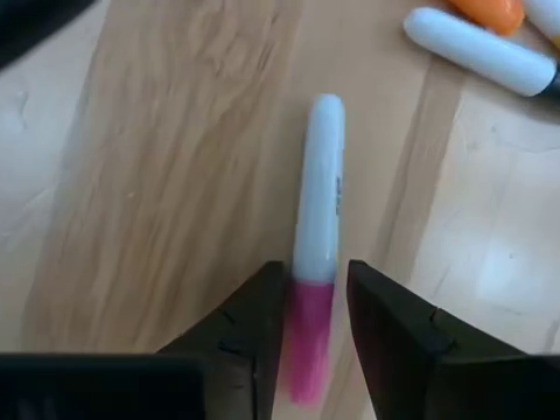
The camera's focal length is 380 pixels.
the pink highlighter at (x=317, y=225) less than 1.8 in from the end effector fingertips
Yes.
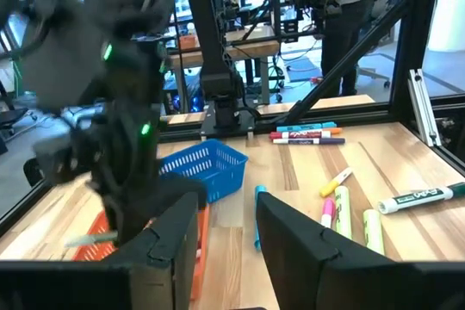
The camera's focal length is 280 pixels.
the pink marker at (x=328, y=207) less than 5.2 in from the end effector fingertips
No.
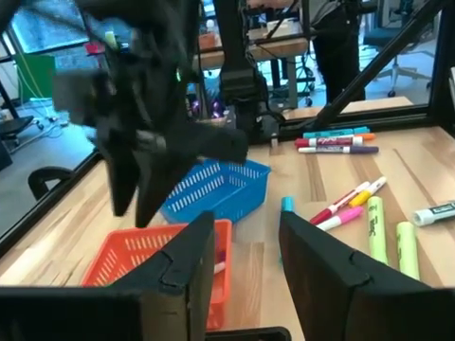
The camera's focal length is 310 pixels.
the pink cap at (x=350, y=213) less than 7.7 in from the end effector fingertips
No.
